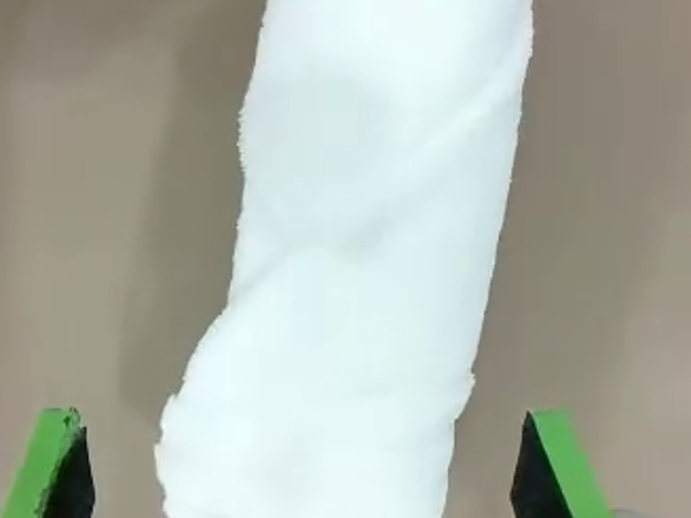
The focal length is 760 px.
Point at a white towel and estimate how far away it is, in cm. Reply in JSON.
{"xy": [353, 233], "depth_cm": 19.7}
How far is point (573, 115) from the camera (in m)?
0.256
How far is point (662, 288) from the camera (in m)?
0.273
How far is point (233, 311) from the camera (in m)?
0.218
